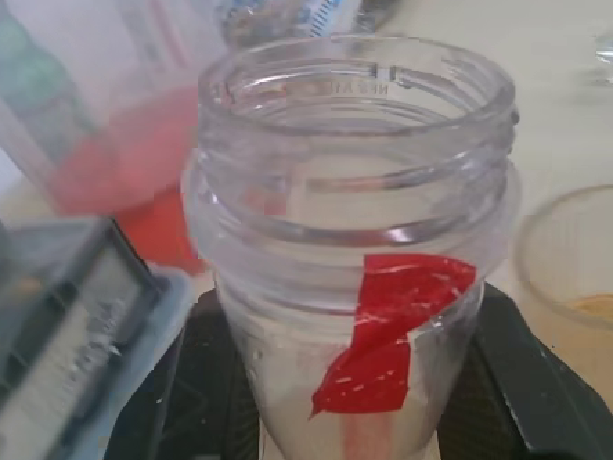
### For this image, is the camera closer to the surface at 597,79 or not, when compared with the surface at 14,226?
1. Yes
2. No
2

### Looking at this photo, what's the depth of the surface at 183,22?
1. 0.187 m
2. 0.109 m
3. 0.544 m
4. 0.319 m
4

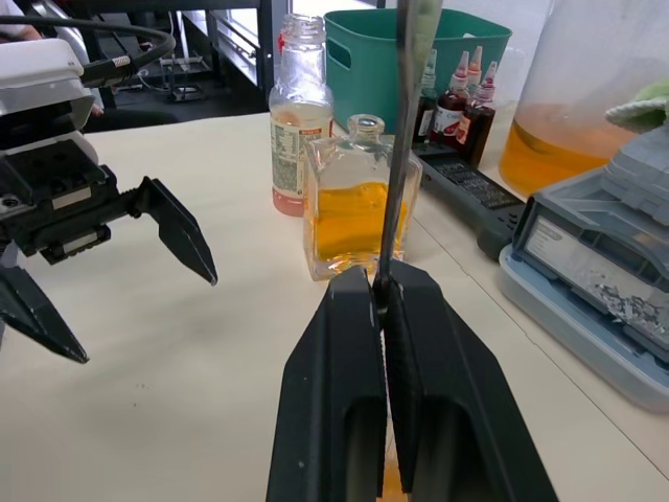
### For this image, is the camera closer to the surface at 524,159 or not, when compared with the square bottle at pixel 360,204?
1. Yes
2. No
2

### Looking at this photo, what's the depth of the surface at 619,203?
1. 0.233 m
2. 0.341 m
3. 0.499 m
4. 0.160 m
2

